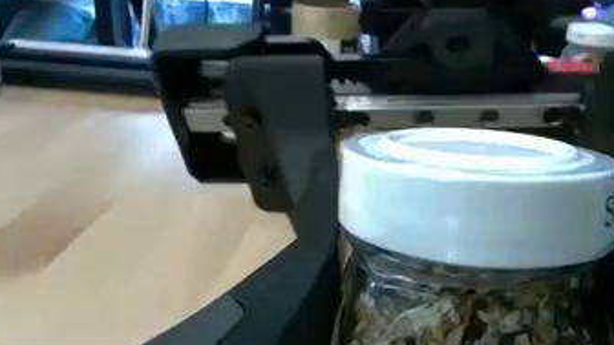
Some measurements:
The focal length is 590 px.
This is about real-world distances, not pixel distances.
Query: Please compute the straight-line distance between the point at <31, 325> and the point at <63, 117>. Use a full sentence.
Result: The actual distance between the point at <31, 325> and the point at <63, 117> is close to 11.4 inches.
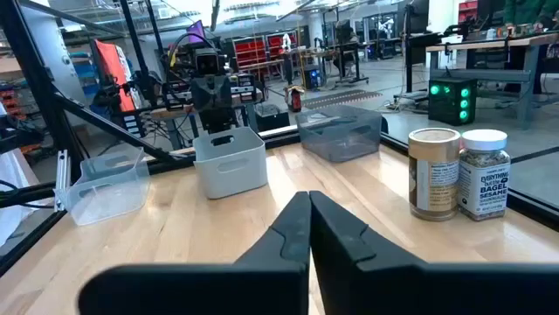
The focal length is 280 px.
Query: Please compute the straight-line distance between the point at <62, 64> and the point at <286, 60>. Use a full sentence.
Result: The actual distance between the point at <62, 64> and the point at <286, 60> is close to 116.6 inches.
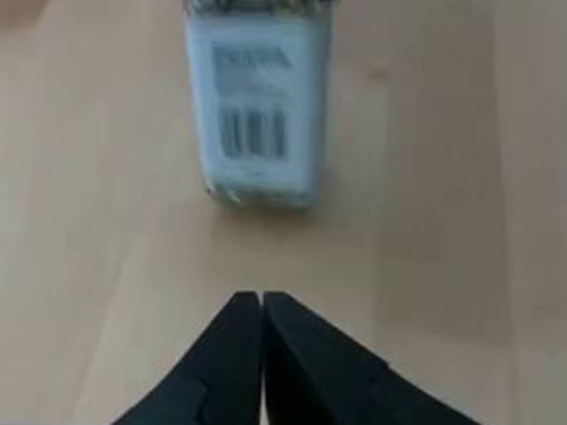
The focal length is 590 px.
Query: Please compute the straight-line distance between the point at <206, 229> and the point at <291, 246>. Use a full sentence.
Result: The actual distance between the point at <206, 229> and the point at <291, 246> is close to 1.3 inches.
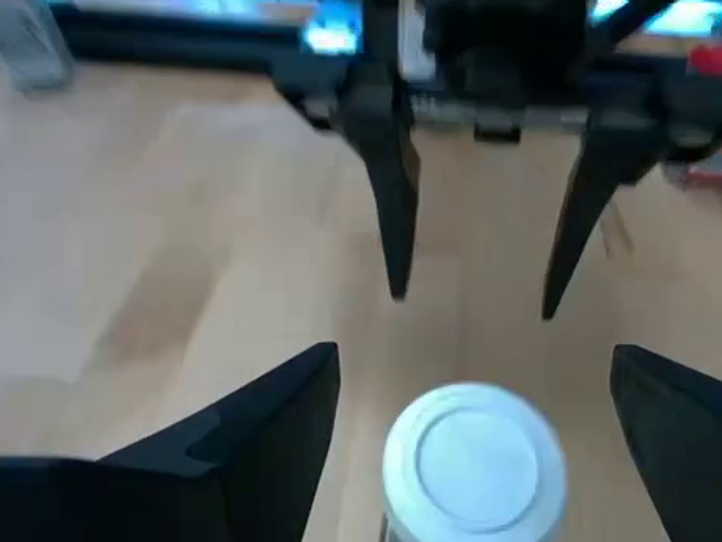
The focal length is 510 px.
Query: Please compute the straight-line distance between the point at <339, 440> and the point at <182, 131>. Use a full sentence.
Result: The actual distance between the point at <339, 440> and the point at <182, 131> is close to 11.3 inches.
